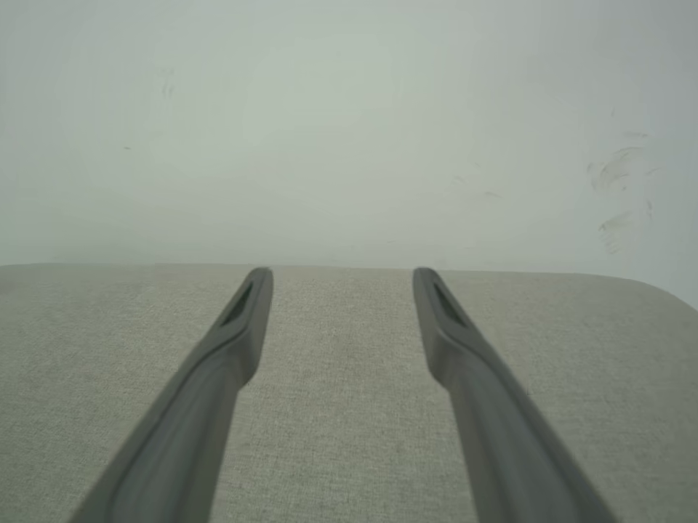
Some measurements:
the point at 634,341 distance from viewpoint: 340 mm
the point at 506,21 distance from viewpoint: 497 mm
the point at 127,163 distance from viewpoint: 658 mm
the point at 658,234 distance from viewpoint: 594 mm
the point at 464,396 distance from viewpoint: 72 mm
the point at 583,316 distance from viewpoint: 377 mm
